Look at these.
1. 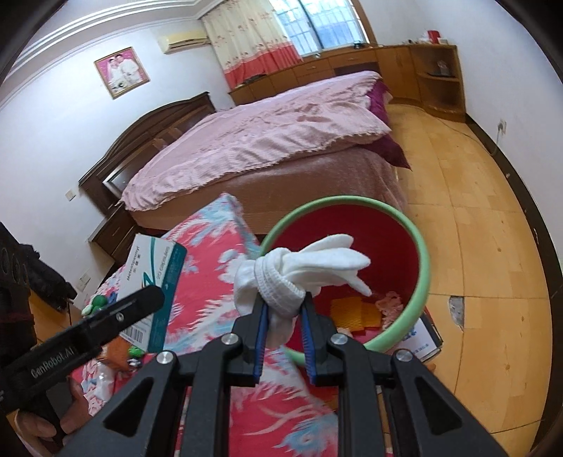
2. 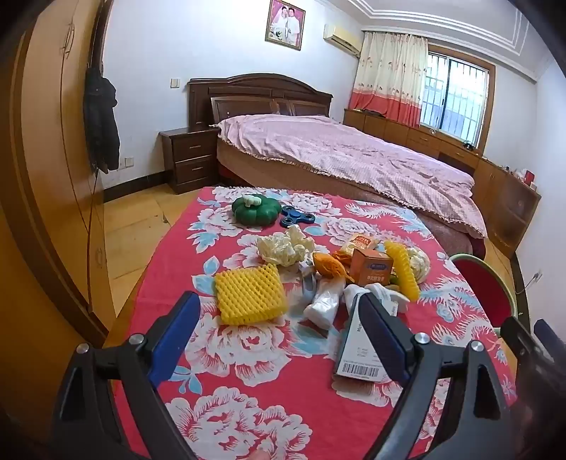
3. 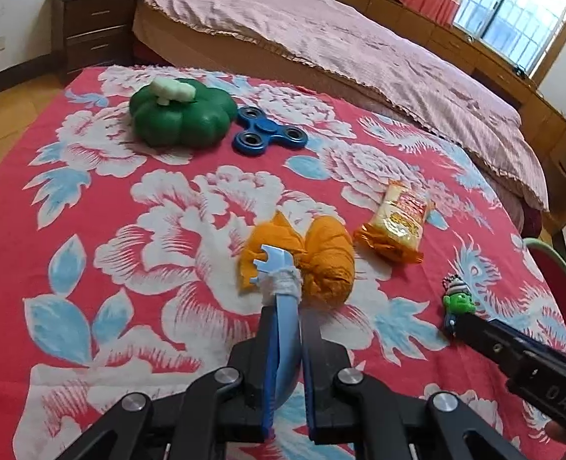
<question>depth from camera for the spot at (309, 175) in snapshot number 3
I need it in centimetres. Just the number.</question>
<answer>24.9</answer>
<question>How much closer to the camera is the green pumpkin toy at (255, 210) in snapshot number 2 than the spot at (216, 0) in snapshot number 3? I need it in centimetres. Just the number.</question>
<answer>61.2</answer>
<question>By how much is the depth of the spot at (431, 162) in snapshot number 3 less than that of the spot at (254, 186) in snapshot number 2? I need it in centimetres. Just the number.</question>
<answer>112.6</answer>
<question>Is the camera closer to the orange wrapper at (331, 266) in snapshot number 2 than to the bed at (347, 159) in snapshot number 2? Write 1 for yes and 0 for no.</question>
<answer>1</answer>
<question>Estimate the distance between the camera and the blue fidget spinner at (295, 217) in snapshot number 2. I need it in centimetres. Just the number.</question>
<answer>42.0</answer>
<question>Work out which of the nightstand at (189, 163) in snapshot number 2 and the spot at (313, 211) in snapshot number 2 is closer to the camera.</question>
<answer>spot at (313, 211) in snapshot number 2</answer>
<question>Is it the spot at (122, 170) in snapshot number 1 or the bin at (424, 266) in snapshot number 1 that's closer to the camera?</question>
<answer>bin at (424, 266) in snapshot number 1</answer>
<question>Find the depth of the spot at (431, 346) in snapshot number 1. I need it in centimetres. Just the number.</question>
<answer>31.4</answer>
